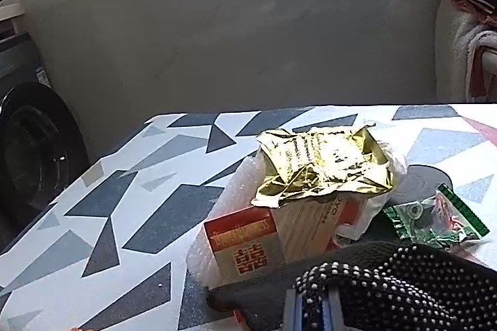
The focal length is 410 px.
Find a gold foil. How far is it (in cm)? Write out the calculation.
Position in the image: (316, 163)
Edges: (266, 169), (387, 158)
Apparent size = √((387 - 266)² + (169 - 158)²) = 121 px
Actual size ≈ 10.5 cm
Distance from the camera = focal length · actual size / apparent size = 410 · 10.5 / 121 = 35.6 cm
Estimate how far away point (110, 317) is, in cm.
37.5
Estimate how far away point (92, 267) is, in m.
0.454
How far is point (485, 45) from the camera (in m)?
1.036
